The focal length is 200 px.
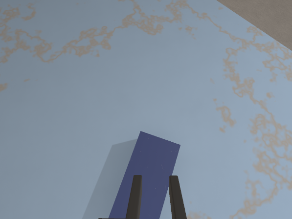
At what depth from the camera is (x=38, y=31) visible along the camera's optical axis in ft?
1.158

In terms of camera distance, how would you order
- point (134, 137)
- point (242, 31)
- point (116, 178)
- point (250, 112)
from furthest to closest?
point (242, 31) > point (250, 112) > point (134, 137) > point (116, 178)

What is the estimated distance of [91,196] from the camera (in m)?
0.264

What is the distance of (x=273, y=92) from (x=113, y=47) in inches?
11.21

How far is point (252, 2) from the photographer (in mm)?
1367

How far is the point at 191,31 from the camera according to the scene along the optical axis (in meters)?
0.367

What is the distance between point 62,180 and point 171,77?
0.226 meters

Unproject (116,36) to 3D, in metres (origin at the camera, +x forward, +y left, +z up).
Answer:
(0.356, 0.053, 0.131)

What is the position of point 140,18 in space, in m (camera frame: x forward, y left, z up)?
(0.372, 0.009, 0.171)

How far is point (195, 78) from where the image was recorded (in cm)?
33.3

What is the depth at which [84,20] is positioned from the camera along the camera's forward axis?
1.198 ft

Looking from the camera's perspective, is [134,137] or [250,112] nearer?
[134,137]

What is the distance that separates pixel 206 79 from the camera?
1.093ft

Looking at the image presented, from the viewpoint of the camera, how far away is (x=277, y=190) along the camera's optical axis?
27.5cm

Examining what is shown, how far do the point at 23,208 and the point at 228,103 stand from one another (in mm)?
329

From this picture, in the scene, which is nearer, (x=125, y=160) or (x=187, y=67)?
(x=125, y=160)

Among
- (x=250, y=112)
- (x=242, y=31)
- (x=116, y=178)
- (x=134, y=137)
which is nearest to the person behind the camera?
(x=116, y=178)

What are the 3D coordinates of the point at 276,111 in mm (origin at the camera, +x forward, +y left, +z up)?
(317, -213, -4)

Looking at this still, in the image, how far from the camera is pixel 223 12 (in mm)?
386

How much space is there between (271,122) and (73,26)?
37.5 cm

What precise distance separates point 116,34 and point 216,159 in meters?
0.269

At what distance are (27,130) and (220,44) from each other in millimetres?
351
